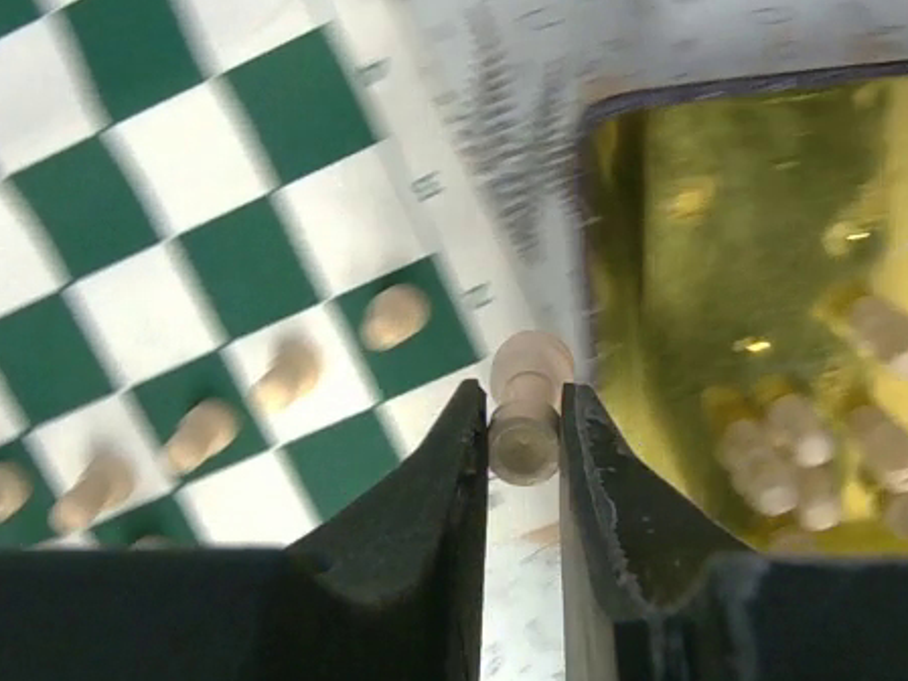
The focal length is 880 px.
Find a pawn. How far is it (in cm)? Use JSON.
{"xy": [104, 485], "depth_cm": 27.9}
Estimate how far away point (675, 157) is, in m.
0.26
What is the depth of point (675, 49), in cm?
25.6
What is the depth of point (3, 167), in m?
0.26
